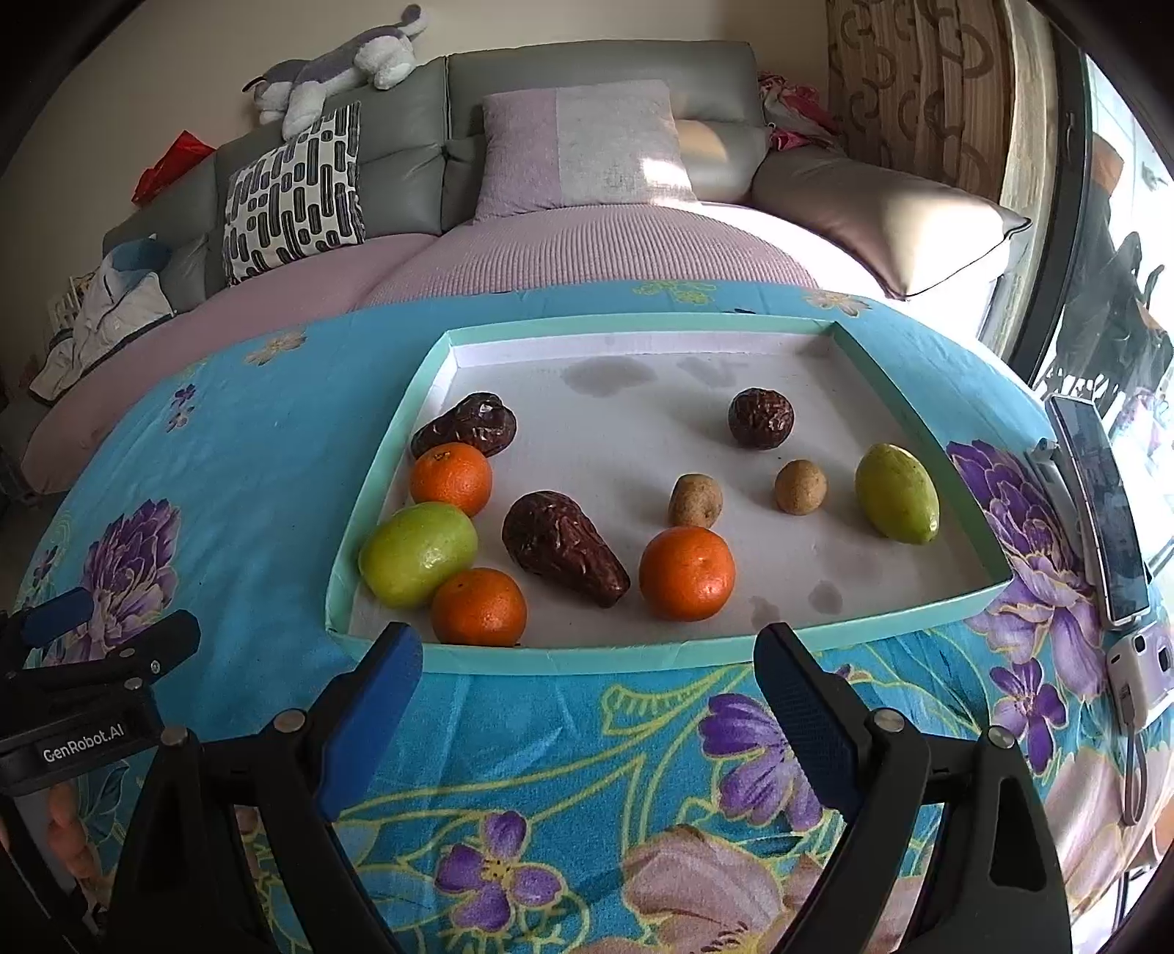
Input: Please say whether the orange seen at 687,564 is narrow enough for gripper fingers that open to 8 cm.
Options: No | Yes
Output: Yes
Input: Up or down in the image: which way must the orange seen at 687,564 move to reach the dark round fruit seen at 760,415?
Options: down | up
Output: up
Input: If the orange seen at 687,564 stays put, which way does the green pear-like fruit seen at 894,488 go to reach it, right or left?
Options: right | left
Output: left
